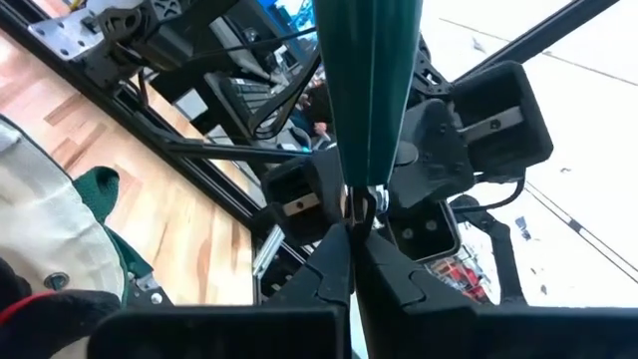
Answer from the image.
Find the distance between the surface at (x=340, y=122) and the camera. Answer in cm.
8.0 centimeters from the camera.

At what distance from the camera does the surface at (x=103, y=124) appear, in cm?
Around 44.0 centimeters.

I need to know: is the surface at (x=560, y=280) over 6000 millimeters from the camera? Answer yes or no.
no

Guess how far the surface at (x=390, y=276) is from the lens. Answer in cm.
I'd estimate 7.0 centimeters.

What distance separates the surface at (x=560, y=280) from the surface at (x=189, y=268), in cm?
About 371.9 centimeters apart.

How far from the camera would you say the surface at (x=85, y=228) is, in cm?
The surface at (x=85, y=228) sits about 17.8 centimeters away.

